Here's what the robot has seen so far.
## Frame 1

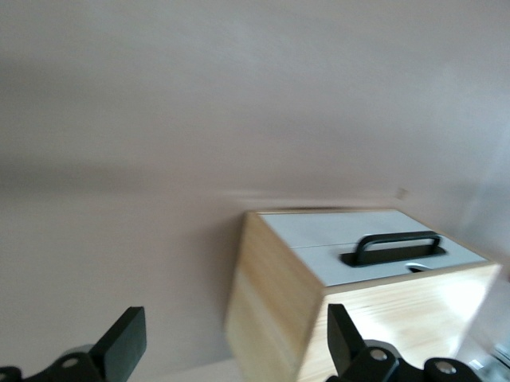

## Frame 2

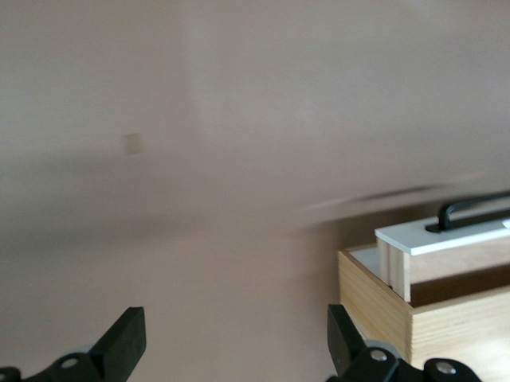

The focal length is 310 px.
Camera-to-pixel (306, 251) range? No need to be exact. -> 0.55 m
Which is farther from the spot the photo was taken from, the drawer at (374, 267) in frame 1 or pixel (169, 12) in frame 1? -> the drawer at (374, 267) in frame 1
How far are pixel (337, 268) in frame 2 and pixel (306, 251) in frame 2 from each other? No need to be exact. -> 0.07 m
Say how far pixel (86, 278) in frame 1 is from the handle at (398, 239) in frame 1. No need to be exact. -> 0.42 m
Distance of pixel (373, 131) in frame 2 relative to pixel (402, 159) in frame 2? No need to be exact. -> 0.08 m
